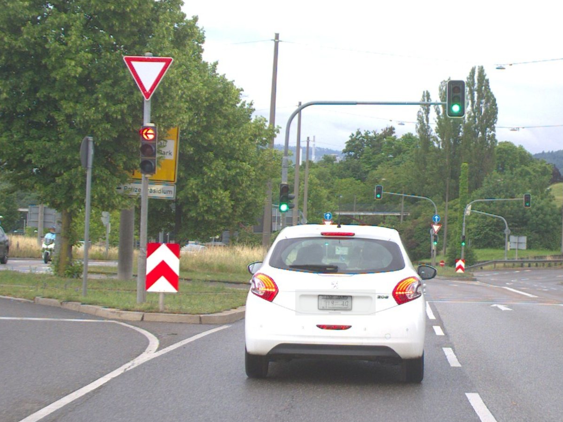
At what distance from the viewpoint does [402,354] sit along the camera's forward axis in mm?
13769

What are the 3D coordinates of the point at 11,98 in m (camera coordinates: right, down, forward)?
(-6.34, -2.63, 37.80)

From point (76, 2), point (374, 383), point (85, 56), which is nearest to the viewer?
point (374, 383)

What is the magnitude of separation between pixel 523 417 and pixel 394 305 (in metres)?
1.83

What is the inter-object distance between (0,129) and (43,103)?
124cm

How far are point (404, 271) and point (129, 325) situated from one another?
9.63m

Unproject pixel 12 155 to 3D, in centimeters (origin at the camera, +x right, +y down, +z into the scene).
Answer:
(-626, -128, 3745)

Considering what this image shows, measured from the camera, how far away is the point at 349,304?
13814 millimetres

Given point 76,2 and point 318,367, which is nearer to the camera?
point 318,367

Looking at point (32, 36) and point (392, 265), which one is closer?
point (392, 265)

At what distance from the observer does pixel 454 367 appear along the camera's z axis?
17289 mm

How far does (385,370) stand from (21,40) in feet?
79.2

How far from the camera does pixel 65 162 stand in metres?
37.5

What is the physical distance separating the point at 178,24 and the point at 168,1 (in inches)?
83.5

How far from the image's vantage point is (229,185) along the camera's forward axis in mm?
54765

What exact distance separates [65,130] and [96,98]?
1467 mm

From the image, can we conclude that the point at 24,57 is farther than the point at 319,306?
Yes

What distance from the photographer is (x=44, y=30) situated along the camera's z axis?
3699 cm

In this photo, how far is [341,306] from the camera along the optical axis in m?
13.8

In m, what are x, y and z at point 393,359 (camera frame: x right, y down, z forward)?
(0.97, 1.28, 13.88)

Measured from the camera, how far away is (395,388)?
48.0 feet

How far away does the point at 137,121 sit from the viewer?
4243 centimetres

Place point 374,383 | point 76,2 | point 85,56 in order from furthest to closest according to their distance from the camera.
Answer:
point 76,2 → point 85,56 → point 374,383
